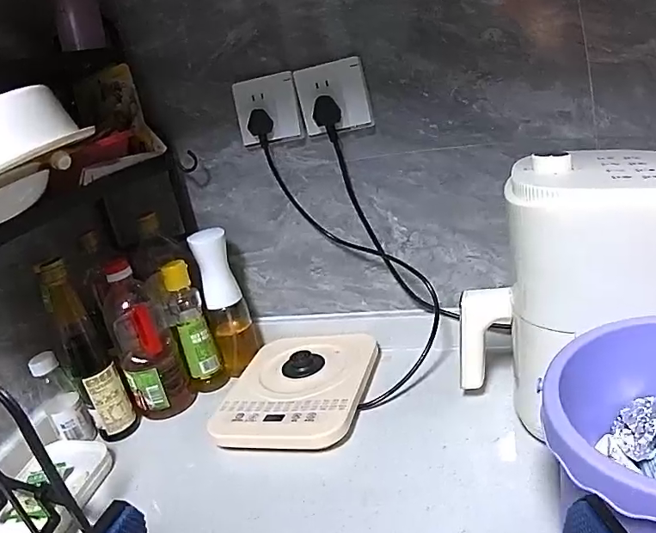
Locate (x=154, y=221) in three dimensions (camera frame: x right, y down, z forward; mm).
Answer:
(-239, -67, 706)

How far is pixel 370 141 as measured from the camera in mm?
642

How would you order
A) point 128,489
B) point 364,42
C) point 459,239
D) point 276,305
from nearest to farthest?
point 128,489 → point 364,42 → point 459,239 → point 276,305

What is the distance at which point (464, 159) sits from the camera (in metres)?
0.61

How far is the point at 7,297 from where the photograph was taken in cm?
62.1

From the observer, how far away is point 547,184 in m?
0.40

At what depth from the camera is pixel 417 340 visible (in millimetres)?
701

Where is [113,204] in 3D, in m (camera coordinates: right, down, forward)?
(-0.336, -0.106, 0.783)

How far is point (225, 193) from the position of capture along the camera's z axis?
0.73 metres

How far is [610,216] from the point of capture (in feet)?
1.19

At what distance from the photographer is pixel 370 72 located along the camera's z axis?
61.0cm

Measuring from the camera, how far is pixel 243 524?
45.9 centimetres

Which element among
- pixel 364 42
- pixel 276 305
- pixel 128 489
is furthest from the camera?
pixel 276 305

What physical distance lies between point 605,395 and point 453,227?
335mm

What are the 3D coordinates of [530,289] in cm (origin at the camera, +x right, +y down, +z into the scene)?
(17.1, 1.6, 42.7)

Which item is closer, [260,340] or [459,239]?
[459,239]

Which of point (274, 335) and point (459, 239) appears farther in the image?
point (274, 335)

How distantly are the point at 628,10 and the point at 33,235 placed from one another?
2.641 ft

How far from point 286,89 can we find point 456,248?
0.29 meters

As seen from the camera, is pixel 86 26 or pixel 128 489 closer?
pixel 128 489

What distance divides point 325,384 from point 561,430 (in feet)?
1.26

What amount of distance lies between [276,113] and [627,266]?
456 mm

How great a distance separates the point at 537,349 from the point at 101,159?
1.708 ft
